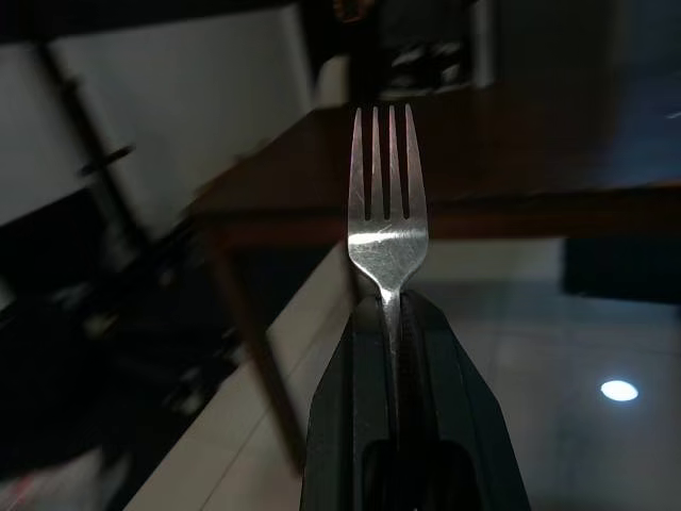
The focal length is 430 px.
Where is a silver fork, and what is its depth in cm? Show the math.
Location: (386, 247)
Endpoints: (355, 266), (419, 266)
Apparent span = 419 − 355 = 64 px
Actual span ≈ 1.7 cm
Distance from the camera = focal length × actual span ÷ apparent span = 430 × 1.7 ÷ 64 = 11.4 cm
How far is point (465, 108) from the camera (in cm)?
89.2
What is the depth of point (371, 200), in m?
0.123
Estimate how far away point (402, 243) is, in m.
0.116
